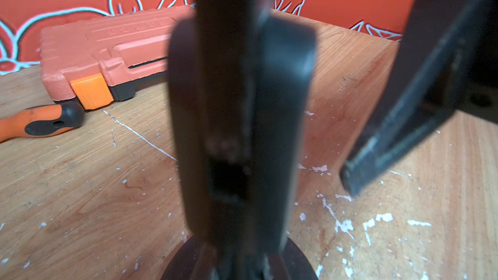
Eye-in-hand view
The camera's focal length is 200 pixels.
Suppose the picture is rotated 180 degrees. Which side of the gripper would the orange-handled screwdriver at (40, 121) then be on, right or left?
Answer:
right
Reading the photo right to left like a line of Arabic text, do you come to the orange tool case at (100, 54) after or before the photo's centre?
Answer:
after
